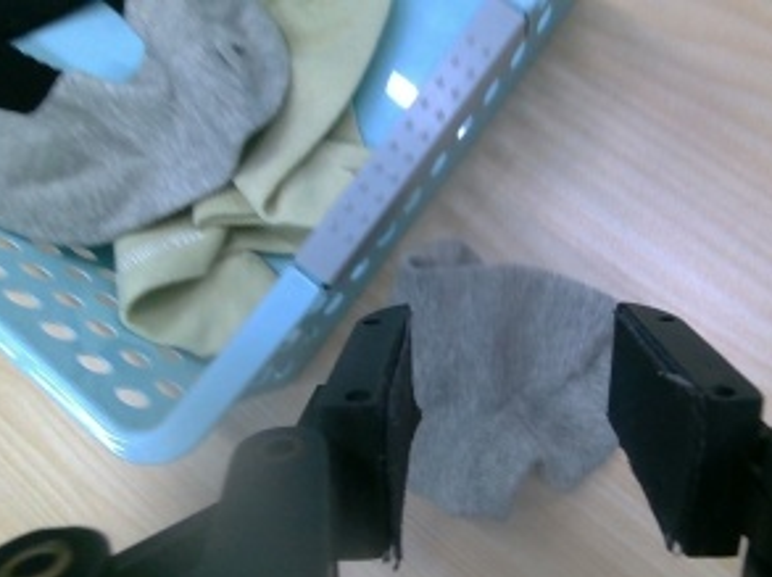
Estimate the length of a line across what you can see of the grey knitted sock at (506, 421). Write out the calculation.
True span ≈ 8.6 cm
Edge pixels: (503, 268), (508, 511)
Span in pixels = √((508 − 503)² + (511 − 268)²) = 243 px
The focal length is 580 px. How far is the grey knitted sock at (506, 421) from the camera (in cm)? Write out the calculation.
Distance = focal length × true span / span in pixels = 580 × 8.6 / 243 = 20.5 cm
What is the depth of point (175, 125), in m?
0.212
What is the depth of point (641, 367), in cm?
8.9
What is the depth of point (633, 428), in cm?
9.3
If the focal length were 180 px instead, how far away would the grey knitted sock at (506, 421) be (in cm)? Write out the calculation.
Distance = focal length × true span / span in pixels = 180 × 8.6 / 243 = 6.4 cm
